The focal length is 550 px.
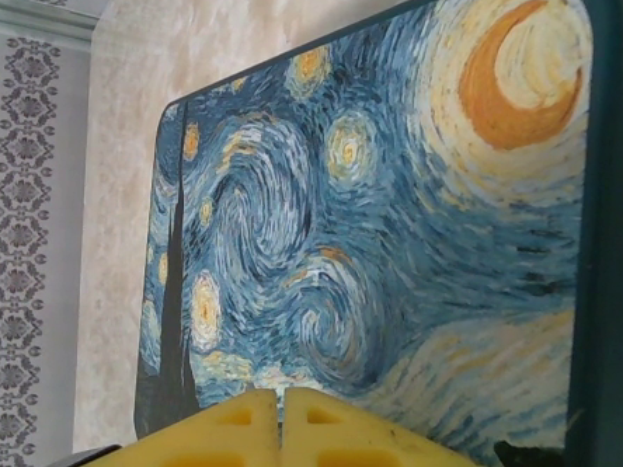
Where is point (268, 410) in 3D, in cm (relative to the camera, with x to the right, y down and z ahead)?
(-0.6, 2.6, 8.2)

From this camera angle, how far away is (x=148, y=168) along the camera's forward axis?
470mm

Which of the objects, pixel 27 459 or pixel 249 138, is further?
pixel 27 459

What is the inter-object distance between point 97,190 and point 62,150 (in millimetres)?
160

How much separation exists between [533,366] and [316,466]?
30mm

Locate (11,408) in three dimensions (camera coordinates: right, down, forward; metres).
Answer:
(-0.370, 0.217, 0.667)

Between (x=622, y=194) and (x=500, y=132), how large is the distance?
18 mm

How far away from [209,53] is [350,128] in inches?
11.46

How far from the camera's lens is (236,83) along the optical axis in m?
0.15

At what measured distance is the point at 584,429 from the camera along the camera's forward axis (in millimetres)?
65

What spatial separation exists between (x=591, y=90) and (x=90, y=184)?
2.213ft

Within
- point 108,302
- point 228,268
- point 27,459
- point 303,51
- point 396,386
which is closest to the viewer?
point 396,386

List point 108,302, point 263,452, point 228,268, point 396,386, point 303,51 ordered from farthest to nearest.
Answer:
point 108,302 → point 228,268 → point 303,51 → point 396,386 → point 263,452

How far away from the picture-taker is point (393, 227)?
93 mm

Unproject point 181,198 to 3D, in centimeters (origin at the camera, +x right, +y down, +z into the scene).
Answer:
(-4.3, -1.2, 18.0)

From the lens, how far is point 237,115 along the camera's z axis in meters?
0.15

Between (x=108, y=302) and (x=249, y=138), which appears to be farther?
(x=108, y=302)

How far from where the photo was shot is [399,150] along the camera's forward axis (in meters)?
0.09

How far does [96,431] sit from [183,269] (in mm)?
465

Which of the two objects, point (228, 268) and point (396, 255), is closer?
point (396, 255)

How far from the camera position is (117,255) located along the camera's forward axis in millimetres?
537

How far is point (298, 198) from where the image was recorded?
119 mm

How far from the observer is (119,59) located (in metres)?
0.58
